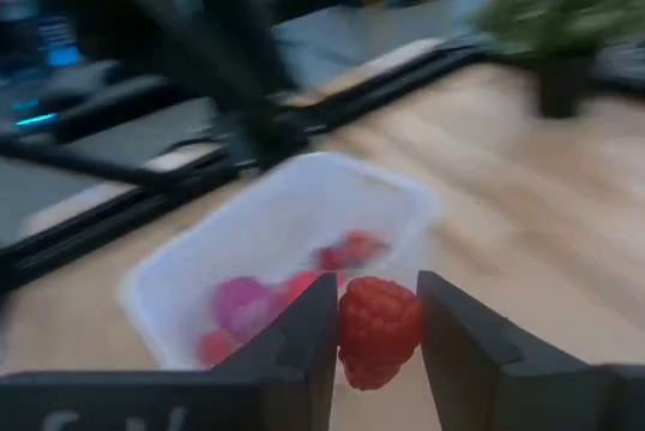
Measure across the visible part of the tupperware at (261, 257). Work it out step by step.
Actual size ≈ 22.0 cm
Endpoints: (124, 309), (431, 194)
Apparent size = √((431 - 124)² + (309 - 194)²) = 328 px
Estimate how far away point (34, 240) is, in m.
0.486
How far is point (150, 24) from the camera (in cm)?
15.4
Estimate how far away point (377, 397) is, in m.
0.261
